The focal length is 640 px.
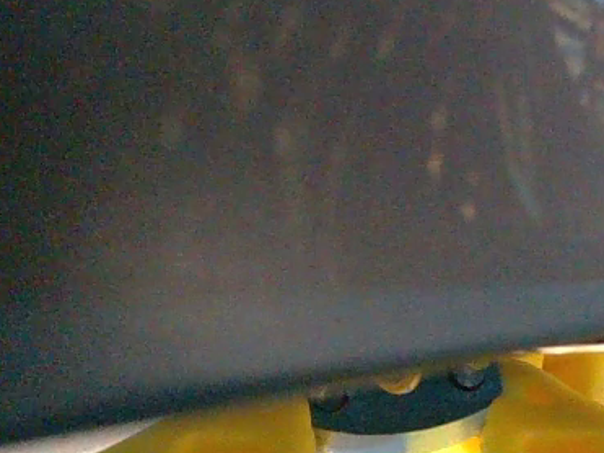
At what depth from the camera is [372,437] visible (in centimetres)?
8.1

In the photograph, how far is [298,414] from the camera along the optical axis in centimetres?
7.8

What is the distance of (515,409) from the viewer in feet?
0.249

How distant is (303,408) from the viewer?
0.261 ft

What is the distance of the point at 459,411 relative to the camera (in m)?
0.081

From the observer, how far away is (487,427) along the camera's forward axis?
76 mm

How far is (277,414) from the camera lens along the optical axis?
7.8 cm

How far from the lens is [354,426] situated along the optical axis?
0.083m
